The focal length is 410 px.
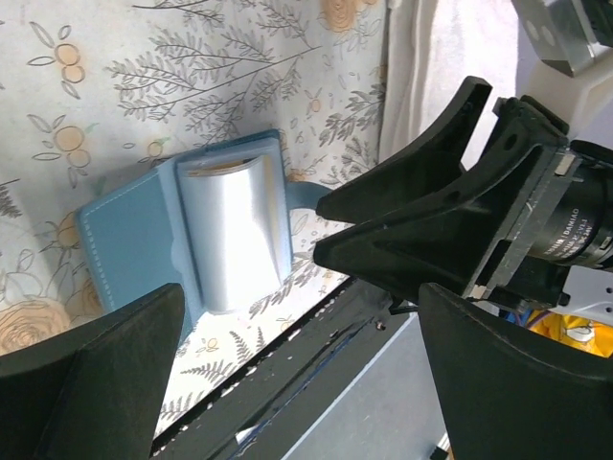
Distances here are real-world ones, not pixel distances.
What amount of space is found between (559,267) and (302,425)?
0.976ft

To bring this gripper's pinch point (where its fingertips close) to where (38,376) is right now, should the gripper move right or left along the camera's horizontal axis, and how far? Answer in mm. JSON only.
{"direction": "left", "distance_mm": 43}

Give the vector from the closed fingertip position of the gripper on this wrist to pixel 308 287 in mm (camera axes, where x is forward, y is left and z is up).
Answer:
(207, -4, -29)

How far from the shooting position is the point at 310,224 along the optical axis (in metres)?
0.34

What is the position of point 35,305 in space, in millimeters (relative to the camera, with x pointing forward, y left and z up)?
(198, 131, -36)

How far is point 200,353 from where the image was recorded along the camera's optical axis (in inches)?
11.14

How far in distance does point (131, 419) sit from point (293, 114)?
0.765 feet

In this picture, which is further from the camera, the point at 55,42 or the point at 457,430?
the point at 55,42

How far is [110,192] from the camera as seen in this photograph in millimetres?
193

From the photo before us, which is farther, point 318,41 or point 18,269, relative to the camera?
point 318,41

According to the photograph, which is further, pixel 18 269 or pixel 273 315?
pixel 273 315

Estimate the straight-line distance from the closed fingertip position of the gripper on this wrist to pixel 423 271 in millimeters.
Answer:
89

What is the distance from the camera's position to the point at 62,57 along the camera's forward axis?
0.18 meters

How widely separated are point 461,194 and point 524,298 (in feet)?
0.92

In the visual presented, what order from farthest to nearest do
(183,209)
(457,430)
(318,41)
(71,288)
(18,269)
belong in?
(318,41), (183,209), (71,288), (18,269), (457,430)

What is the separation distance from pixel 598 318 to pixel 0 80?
482 mm

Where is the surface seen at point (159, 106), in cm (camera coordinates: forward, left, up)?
(22.0, 7.8, 6.6)

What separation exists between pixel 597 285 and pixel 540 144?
30.6cm

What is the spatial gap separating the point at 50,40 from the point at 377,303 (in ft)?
1.22

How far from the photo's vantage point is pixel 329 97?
0.32 m

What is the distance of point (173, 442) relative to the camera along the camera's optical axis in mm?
283

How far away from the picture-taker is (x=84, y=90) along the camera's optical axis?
0.629 ft

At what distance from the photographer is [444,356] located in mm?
121

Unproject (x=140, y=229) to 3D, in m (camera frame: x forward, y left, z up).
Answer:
(0.204, 0.082, 0.000)

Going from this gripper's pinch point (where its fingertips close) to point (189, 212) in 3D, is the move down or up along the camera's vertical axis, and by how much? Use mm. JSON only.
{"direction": "up", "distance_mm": 31}

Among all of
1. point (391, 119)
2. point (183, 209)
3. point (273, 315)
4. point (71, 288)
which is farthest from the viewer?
point (391, 119)

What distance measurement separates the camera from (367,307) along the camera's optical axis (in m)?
0.44
